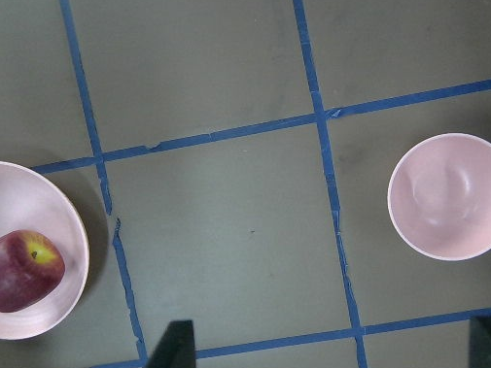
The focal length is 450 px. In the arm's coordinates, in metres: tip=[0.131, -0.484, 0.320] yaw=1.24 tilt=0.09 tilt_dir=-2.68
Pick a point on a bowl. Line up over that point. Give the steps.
Bowl: pixel (452, 196)
Going straight down, the gripper lands at: (328, 208)
Offset right in the image ~ 0.124 m
Offset up in the image ~ 0.011 m
Image right, in the arm's axes = (cos(yaw), sin(yaw)) = (cos(1.24), sin(1.24)) = (0.325, 0.946)
Image up, in the arm's axes = (-sin(yaw), cos(yaw)) = (-0.946, 0.325)
Move = offset right * image right + offset up * image up = 0.124 * (0.325, 0.946) + 0.011 * (-0.946, 0.325) = (0.030, 0.121) m
New position = tip + move = (0.131, -0.484) + (0.030, 0.121) = (0.161, -0.363) m
Distance to move = sqrt(0.030**2 + 0.121**2) = 0.125 m
Lined up before the move (within 0.02 m)? 0.125 >= 0.02, so no
